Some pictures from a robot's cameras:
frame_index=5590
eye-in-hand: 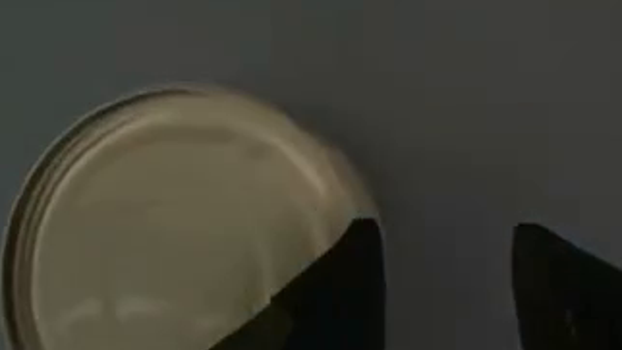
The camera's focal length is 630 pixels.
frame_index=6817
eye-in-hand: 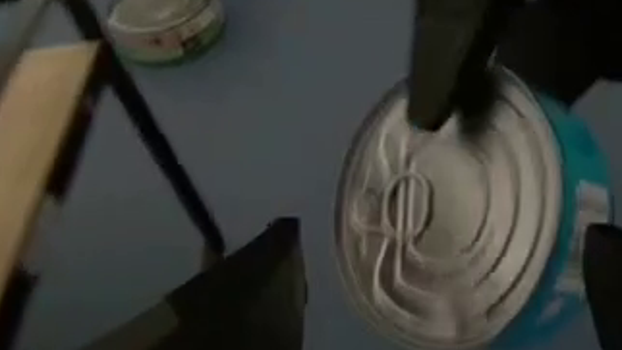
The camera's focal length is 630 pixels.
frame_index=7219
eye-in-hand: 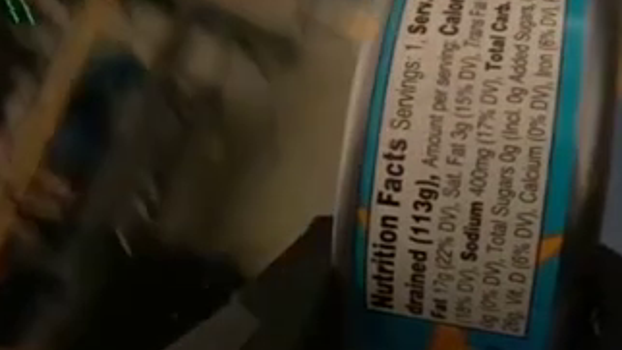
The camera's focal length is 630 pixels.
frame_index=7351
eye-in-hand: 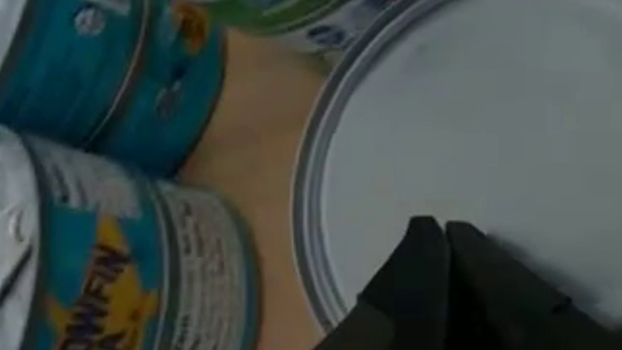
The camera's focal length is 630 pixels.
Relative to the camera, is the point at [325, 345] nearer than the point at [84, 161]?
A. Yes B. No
A
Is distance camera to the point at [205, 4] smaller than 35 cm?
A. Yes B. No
A
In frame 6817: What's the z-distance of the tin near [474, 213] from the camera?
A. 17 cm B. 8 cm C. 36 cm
A
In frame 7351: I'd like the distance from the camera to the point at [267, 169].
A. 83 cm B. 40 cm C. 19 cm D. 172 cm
C
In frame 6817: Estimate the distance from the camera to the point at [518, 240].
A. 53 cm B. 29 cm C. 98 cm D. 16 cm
D
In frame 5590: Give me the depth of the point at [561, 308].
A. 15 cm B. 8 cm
B
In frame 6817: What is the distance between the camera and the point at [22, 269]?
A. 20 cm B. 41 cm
A
